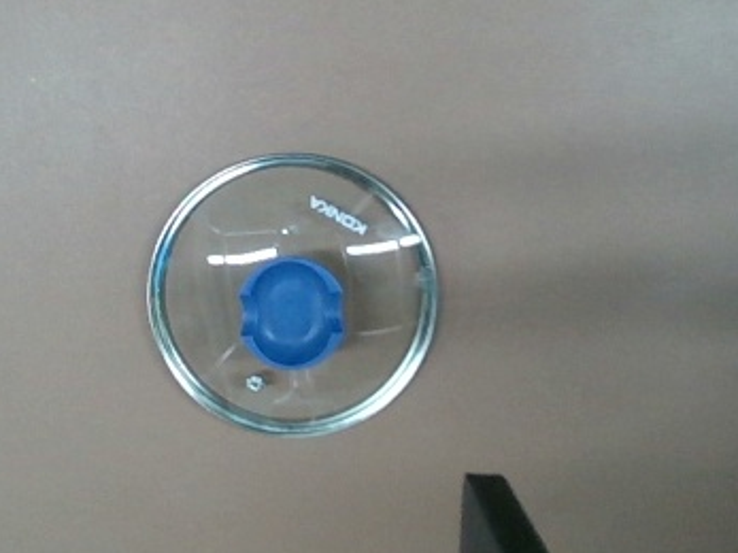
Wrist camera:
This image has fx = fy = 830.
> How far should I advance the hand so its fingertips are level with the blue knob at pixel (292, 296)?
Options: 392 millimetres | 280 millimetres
280 millimetres
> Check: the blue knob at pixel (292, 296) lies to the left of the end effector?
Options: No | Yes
No
